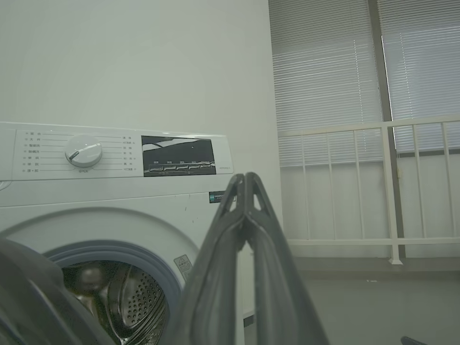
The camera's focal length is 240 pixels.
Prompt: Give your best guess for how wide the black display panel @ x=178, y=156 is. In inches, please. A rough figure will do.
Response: A gripper closing on the black display panel @ x=178, y=156 needs an opening of about 3 in.

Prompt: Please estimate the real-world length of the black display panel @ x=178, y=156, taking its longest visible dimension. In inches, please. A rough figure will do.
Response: Physically, the black display panel @ x=178, y=156 is about 6 in in length.

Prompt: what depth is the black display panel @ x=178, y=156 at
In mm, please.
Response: The camera is separated from the black display panel @ x=178, y=156 by 494 mm.

